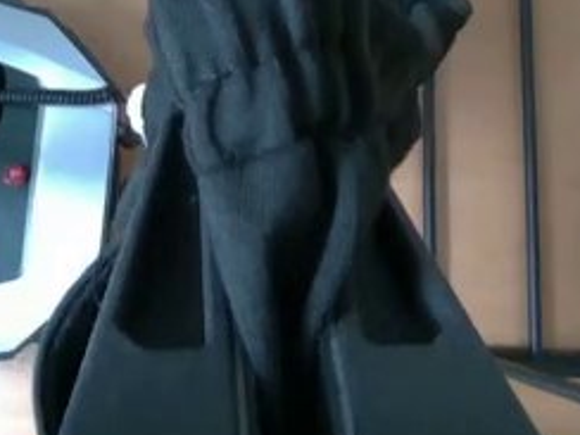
I want to know how far the spot at pixel (x=571, y=110) is from the spot at pixel (x=536, y=205).
a. 18 cm b. 29 cm
a

How far does the camera sit from the spot at pixel (x=469, y=153)?
a. 132 cm b. 437 cm c. 197 cm d. 293 cm
a

please estimate depth for the spot at pixel (x=483, y=112)
a. 133 cm b. 905 cm c. 252 cm d. 478 cm
a

Depth to the spot at pixel (x=569, y=13), please.
a. 1041 cm b. 268 cm c. 529 cm d. 136 cm
d

Which one is closer up, the spot at pixel (x=53, y=165) or the spot at pixel (x=502, y=70)?
a. the spot at pixel (x=53, y=165) b. the spot at pixel (x=502, y=70)
a

Could you estimate how far the spot at pixel (x=571, y=110) is from the camera?
a. 135 cm b. 342 cm c. 215 cm d. 85 cm
a

what is distance of the spot at pixel (x=536, y=205) to the camera
a. 133 cm b. 201 cm
a

The spot at pixel (x=483, y=112) is how far from the spot at pixel (x=569, y=13)?
a. 13 cm b. 7 cm c. 44 cm d. 24 cm
d

